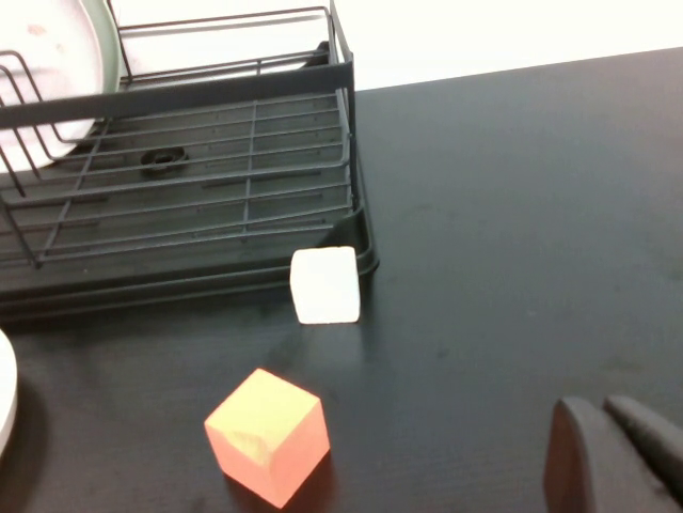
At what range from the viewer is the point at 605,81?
574 mm

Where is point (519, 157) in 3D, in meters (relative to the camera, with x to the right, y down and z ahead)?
(0.136, -0.085, 0.491)

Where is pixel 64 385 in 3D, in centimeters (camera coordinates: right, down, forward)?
(-14.9, 6.2, 35.5)

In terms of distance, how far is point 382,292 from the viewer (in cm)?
38.7

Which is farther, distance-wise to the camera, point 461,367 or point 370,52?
point 370,52

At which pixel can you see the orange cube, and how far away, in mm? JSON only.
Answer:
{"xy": [268, 433], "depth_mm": 269}

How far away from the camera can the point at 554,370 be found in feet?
1.078

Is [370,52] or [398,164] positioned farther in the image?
[370,52]

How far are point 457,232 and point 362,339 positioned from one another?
11.2cm

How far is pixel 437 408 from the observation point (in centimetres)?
31.7

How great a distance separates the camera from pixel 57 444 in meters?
0.325

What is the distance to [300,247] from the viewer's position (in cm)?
40.1

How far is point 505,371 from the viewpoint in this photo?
1.087 ft

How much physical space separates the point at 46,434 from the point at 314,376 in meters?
0.138

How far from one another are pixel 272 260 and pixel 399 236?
89 mm

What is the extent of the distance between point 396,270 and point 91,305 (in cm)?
18.9

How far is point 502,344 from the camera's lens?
0.345m
